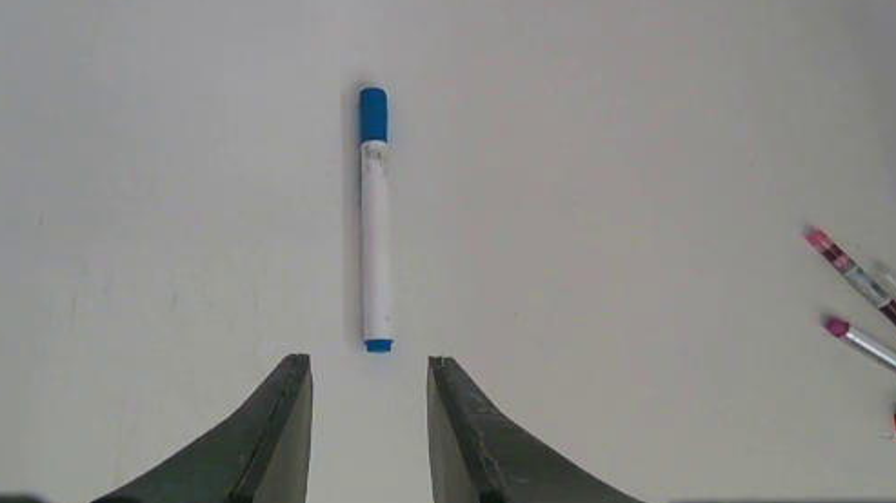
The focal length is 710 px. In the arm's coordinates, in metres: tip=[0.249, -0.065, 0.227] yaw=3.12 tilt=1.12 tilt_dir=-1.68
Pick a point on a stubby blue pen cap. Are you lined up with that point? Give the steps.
Stubby blue pen cap: pixel (375, 102)
Spot straight below the gripper: (300, 419)
Error right in the image: about 0.037 m
Error up in the image: about 0.170 m
Image right, in the arm's axes = (cos(yaw), sin(yaw)) = (cos(3.12), sin(3.12)) = (-1.000, 0.022)
Image up, in the arm's axes = (-sin(yaw), cos(yaw)) = (-0.022, -1.000)
Move = error right * image right + error up * image up = 0.037 * (-1.000, 0.022) + 0.170 * (-0.022, -1.000) = (-0.041, -0.169) m
Target = tip + move = (0.249, -0.065) + (-0.041, -0.169) = (0.208, -0.234) m
Distance to move = sqrt((-0.041)^2 + (-0.169)^2) = 0.174 m
Lined up (within 0.02 m)? 0.174 >= 0.02, so no
